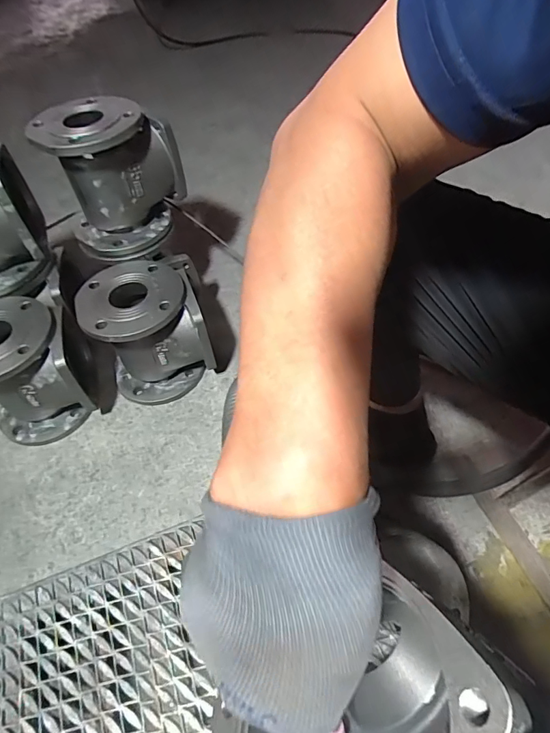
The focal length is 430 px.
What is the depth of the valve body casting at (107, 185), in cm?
73.7
